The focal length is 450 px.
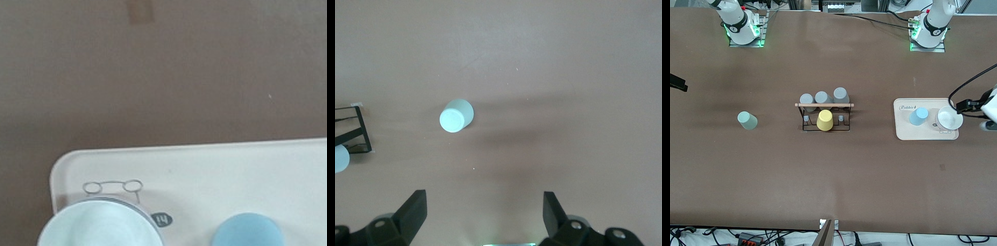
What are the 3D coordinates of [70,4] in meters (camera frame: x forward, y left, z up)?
(0.436, 0.085, 0.107)

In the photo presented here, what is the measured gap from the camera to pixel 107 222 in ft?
1.451

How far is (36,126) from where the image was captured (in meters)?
0.452

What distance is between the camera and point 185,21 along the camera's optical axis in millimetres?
432

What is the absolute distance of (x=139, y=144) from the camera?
44.9 centimetres

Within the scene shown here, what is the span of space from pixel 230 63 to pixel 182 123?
0.072m

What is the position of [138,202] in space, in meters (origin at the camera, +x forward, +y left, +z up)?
(0.455, 0.026, -0.081)

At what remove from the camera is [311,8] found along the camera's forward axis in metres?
0.424

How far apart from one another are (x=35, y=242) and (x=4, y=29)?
21.3 cm

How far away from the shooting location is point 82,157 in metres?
0.453

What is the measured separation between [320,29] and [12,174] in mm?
331

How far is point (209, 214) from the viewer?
0.453 metres

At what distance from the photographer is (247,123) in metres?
0.441

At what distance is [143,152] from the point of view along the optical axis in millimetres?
449

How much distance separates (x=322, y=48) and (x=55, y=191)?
29.6 cm

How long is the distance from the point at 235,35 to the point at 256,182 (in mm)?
143

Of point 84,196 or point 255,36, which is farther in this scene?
point 84,196

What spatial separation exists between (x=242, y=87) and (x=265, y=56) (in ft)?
0.115

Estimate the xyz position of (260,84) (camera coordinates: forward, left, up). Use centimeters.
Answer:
(43.5, -9.2, 3.6)
